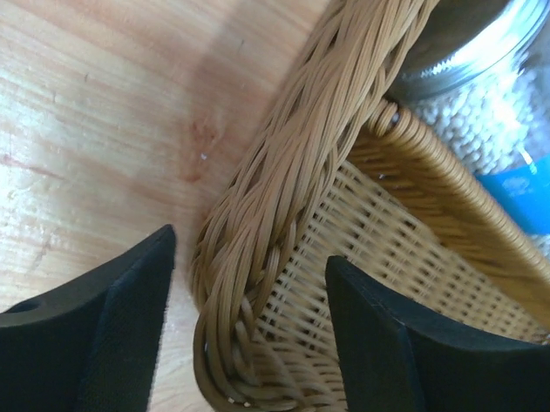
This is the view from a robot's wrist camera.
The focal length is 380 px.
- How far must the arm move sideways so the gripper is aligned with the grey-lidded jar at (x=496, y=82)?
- 83 mm right.
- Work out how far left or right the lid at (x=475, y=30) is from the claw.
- 70 mm right.
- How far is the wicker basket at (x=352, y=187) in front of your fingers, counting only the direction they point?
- ~40 mm.
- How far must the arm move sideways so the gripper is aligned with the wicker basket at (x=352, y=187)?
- 46 mm right.
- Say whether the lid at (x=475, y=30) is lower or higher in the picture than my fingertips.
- Higher.
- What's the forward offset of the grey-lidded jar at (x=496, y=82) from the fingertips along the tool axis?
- ~36 mm.
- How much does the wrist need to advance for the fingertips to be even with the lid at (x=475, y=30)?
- ~39 mm.
